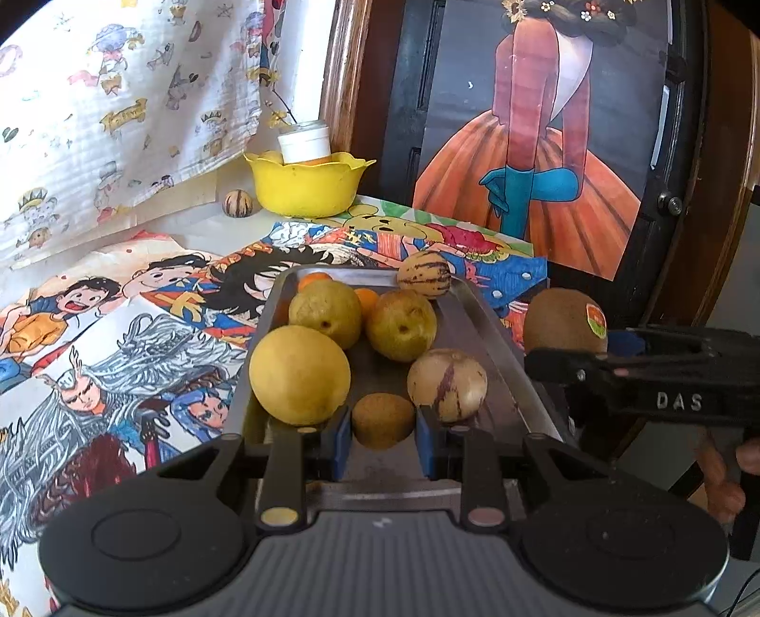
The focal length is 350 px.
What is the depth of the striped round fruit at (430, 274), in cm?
33.0
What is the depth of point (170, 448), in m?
0.155
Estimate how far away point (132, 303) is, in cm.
25.7
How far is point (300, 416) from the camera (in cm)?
17.9
